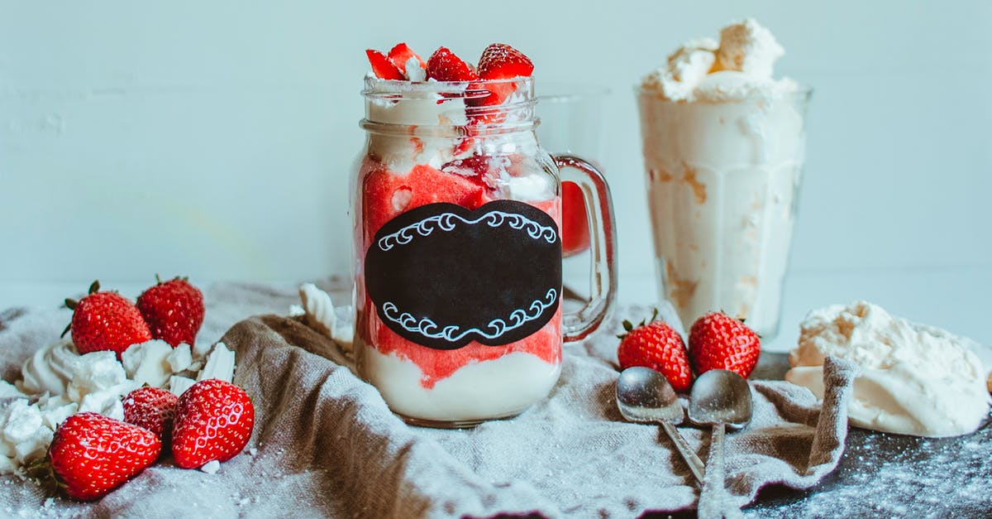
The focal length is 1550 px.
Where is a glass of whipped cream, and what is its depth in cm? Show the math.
Pixel: (722, 174)
Edge pixels: (725, 28), (725, 311)
Size in pixels = 311 - 28 = 283 px
Actual size ~ 13.9 cm
Distance = focal length * actual size / size in pixels = 1550 * 13.9 / 283 = 76.1 cm
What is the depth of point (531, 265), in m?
0.581
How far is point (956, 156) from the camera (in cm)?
96.7
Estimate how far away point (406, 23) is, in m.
0.908
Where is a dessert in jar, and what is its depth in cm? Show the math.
Pixel: (463, 241)
Edge pixels: (451, 53), (475, 423)
Size in pixels = sqrt((475 - 451)**2 + (423 - 53)**2) = 371 px
Actual size ~ 13.7 cm
Distance = focal length * actual size / size in pixels = 1550 * 13.7 / 371 = 57.2 cm
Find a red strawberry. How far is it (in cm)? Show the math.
Pixel: (99, 454)
Edge pixels: (50, 464), (160, 443)
Size in pixels = sqrt((160 - 50)**2 + (464 - 443)**2) = 112 px
Actual size ~ 3.9 cm
Distance = focal length * actual size / size in pixels = 1550 * 3.9 / 112 = 54.0 cm
